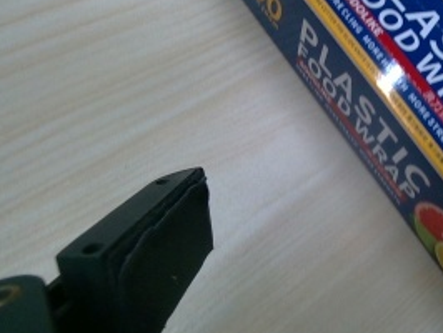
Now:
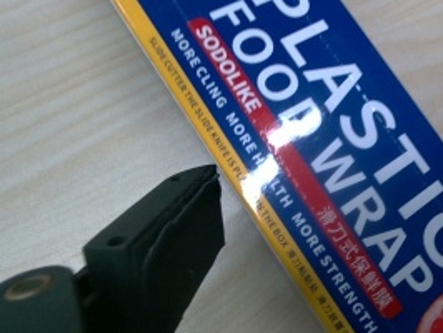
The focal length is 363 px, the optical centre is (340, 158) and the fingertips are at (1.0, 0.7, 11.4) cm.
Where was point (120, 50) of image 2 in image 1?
[242, 22]
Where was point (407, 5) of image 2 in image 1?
out of view
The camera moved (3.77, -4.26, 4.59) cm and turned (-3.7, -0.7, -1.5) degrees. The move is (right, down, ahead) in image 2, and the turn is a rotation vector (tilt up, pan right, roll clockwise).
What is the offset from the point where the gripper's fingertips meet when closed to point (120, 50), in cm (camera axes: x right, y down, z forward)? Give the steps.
Same point in image 1: (242, 22)
Lens distortion: small
With the camera's turn undone = (242, 22) rotated by (3.7, 0.7, 1.5) degrees = (248, -7)
Disparity in x = 248 − 120 = 128 px
Pixels from centre = 248 − 340 = -92 px
Depth = (focal length × move right − pixels from centre × move ahead) ÷ disparity = (363 × 3.77 − (-92) × 4.59) ÷ 128 = (1368.51 − (-422.28)) ÷ 128 = 1790.79 ÷ 128 = 14.0 cm
Right of the camera = (x − centre x) × depth ÷ focal length = (120 − 340) × 14.0 ÷ 363 = -8.5 cm
Down from the camera = (y − centre y) × depth ÷ focal length = (50 − 158) × 14.0 ÷ 363 = -4.2 cm
From the fingertips = (right, down, depth) − fingertips = (-8.5, -4.2, 14.0) − (1.0, 0.7, 11.4) = (-9.5, -4.9, 2.6) cm
Is that point where the fingertips would close? no
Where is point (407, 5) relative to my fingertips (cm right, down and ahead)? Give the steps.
Same point in image 1: out of view, so can't triangulate
Depth ≈ 16.7 cm
Right of the camera = (x − centre x) × depth ÷ focal length = (407 − 340) × 16.7 ÷ 363 = 3.1 cm
Down from the camera = (y − centre y) × depth ÷ focal length = (5 − 158) × 16.7 ÷ 363 = -7.0 cm
From the fingertips = (right, down, depth) − fingertips = (3.1, -7.0, 16.7) − (1.0, 0.7, 11.4) = (2.1, -7.7, 5.3) cm
Is that point where the fingertips would close? no
